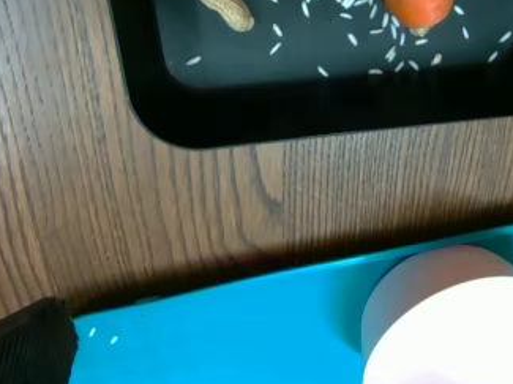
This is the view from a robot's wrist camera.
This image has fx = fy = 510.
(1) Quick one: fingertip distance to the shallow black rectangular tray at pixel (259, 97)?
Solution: Approx. 147 mm
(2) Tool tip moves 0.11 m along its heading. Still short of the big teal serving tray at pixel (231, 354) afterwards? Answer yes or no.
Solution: Yes
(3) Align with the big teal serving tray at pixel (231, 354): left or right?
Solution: Left
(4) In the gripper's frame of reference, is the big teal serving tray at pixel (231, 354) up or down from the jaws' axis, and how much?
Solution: 170 mm down
